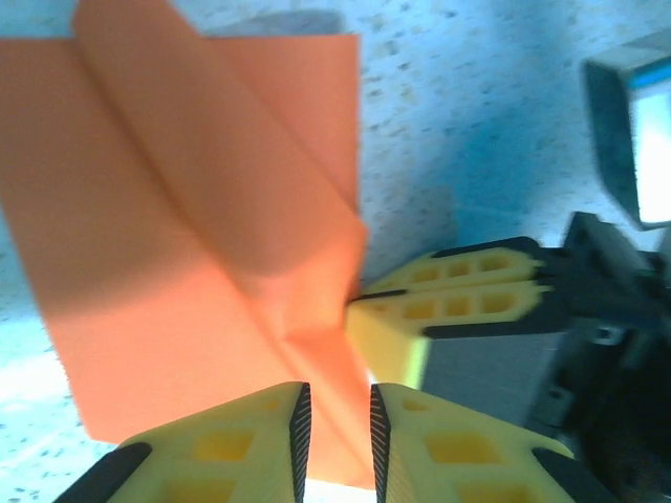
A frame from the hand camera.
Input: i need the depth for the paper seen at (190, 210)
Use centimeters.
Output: Roughly 10.9 cm.
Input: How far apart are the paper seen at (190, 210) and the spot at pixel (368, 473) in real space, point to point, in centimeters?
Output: Best guess: 14.8 cm.
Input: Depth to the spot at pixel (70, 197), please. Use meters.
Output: Its depth is about 0.095 m.
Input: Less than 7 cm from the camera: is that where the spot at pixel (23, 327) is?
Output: no
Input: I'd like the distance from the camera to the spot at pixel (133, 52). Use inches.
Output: The camera is 3.6 in from the spot at pixel (133, 52).
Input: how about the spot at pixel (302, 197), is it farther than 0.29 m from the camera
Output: no
